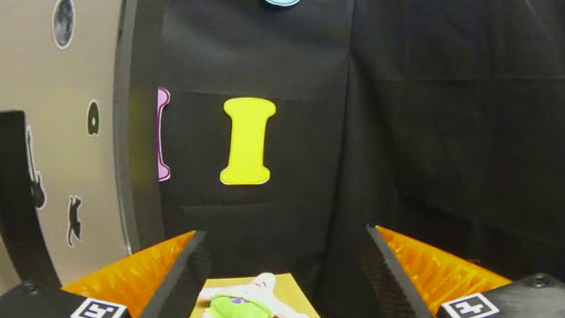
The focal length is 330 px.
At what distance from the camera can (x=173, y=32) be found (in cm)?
85.4

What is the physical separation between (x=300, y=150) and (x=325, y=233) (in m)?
0.411

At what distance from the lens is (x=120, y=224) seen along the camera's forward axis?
405 mm

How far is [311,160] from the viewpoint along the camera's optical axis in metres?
1.153

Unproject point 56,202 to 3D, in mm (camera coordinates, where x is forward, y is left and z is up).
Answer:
(201, 168, -49)

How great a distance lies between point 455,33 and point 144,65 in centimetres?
72.3

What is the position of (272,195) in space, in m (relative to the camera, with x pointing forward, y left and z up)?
(1.125, 0.033, -0.147)

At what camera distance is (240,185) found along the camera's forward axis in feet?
3.509

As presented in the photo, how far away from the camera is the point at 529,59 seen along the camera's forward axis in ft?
1.626

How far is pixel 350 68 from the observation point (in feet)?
3.705

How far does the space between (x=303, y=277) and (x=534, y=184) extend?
38.79 inches

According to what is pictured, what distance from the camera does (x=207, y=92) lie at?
3.116 ft

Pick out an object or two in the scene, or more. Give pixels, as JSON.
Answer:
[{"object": "door handle", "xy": [9, 191]}]

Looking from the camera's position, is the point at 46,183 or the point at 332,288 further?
the point at 332,288

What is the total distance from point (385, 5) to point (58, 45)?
1.018 metres

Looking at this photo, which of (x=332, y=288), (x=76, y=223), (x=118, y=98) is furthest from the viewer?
(x=332, y=288)

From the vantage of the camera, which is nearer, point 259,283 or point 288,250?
point 259,283

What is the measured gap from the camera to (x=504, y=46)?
0.549m
